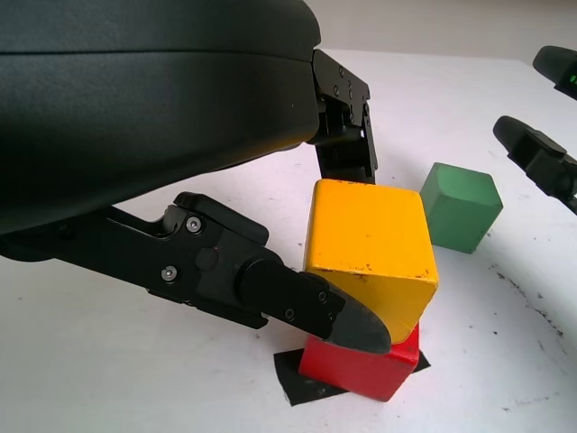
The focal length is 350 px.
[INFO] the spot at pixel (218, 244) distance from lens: 87 millimetres
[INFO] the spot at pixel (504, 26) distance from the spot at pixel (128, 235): 848 millimetres
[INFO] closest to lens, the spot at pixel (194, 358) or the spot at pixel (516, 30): The spot at pixel (194, 358)
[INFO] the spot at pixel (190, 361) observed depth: 186 millimetres
